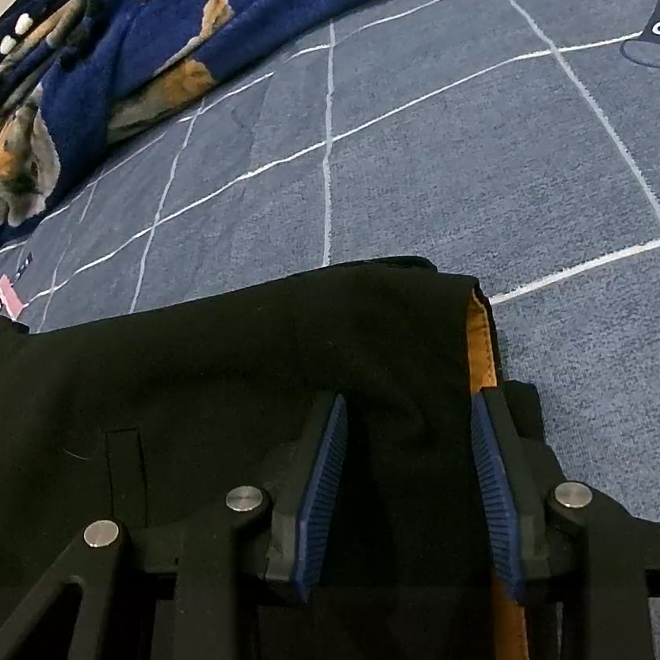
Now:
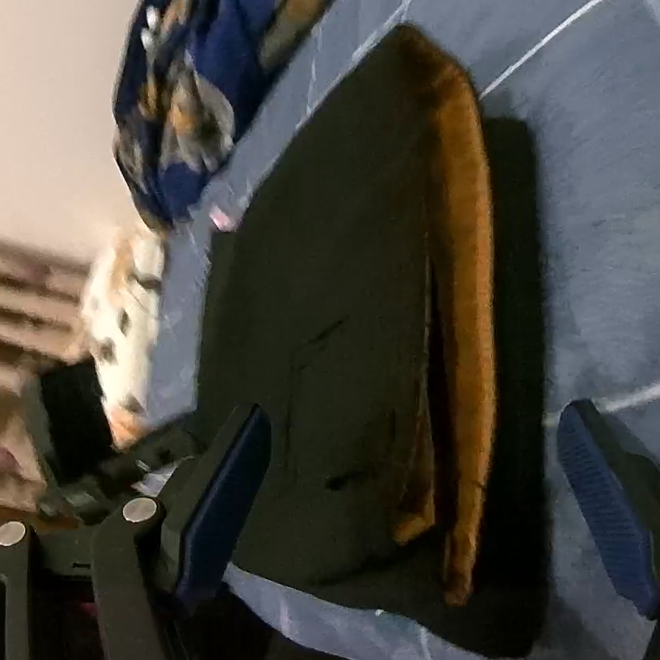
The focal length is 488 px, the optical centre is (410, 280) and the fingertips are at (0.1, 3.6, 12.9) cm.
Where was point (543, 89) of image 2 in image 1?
[552, 343]
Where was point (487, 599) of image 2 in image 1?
out of view
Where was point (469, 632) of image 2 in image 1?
out of view
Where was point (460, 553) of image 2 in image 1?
out of view
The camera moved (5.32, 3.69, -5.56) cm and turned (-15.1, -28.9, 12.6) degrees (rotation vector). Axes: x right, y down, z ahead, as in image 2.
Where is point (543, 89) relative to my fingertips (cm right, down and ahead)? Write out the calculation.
Same point in image 1: (552, 343)
Lens distortion: large, but it has little effect on this depth
Corrected for the turn = (552, 343) rotated by (15.1, 28.9, -12.6) degrees = (903, 131)
Shift in x = 903 - 543 = 360 px
Pixels from centre = 903 - 410 = 493 px
Depth = (focal length * move right - pixels from centre * move ahead) / shift = (488 * 5.32 - 493 * (-5.56)) / 360 = (2596.16 - (-2741.08)) / 360 = 5337.24 / 360 = 14.8 cm
Right of the camera: about 4.4 cm
Down from the camera: about -6.3 cm
Offset = (right, down, depth) - fingertips = (4.4, -6.3, 14.8) - (0.1, 3.6, 12.9) = (4.3, -9.9, 1.9) cm
Would closing now pinch that exact spot? no
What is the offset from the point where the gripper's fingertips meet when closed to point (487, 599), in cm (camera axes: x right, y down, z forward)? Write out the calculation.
Same point in image 1: out of view, so can't triangulate
Depth by eye: about 11.6 cm
Right of the camera: about 2.2 cm
Down from the camera: about 9.1 cm
Offset = (right, down, depth) - fingertips = (2.2, 9.1, 11.6) - (0.1, 3.6, 12.9) = (2.1, 5.5, -1.3) cm
Would closing now pinch that exact spot? no
